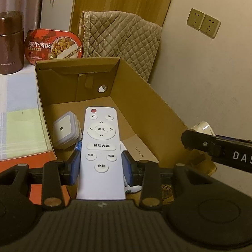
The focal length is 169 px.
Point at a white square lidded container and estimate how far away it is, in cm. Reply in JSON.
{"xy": [66, 131], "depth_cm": 31.4}
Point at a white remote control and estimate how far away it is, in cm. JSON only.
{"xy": [101, 148], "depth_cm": 15.2}
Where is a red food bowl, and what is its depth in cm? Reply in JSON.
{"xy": [54, 47], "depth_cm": 51.4}
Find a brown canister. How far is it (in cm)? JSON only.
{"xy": [8, 42], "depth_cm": 41.9}
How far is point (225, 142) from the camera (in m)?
0.108
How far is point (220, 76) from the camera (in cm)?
58.1
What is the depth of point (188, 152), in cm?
26.0
